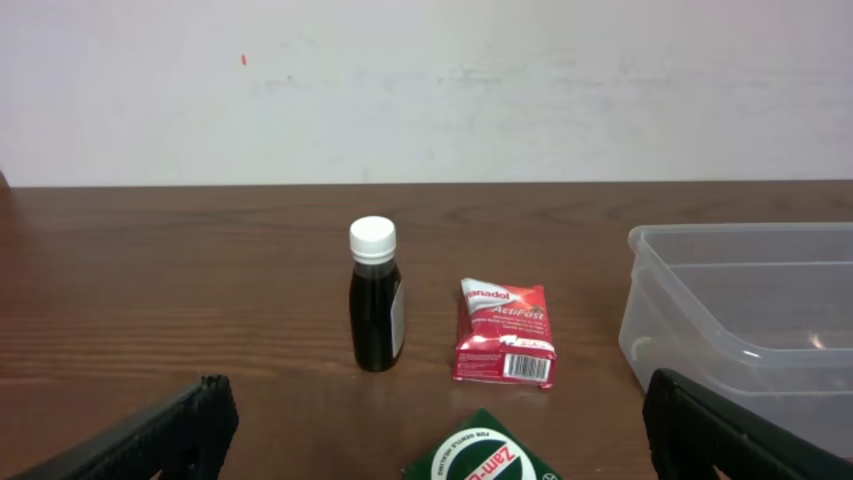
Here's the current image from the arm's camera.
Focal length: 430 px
Operator: Tell me the width of the bottle in the real world. Report lengths in centimeters. Digits only.
Robot: 3.7
Operator: Please report the distance between the lens and the bottle. Report lengths in centimeters. Digits only.
Robot: 28.3
Operator: Report the depth value at the container seen at x=739, y=319. Report lengths in centimeters. Digits only.
Robot: 33.7
